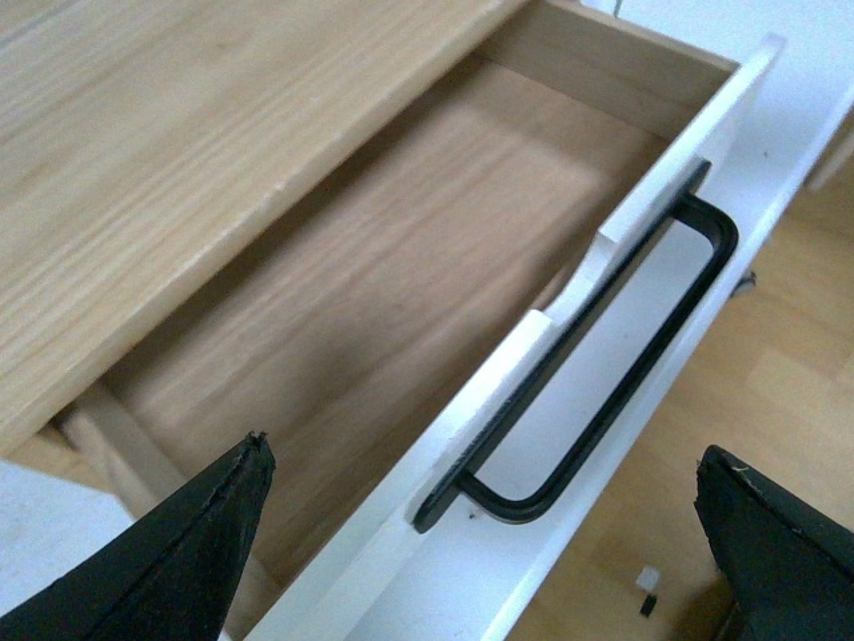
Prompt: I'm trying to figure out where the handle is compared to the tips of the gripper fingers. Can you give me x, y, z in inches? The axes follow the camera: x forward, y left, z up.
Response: [5.8, -4.5, 3.0]

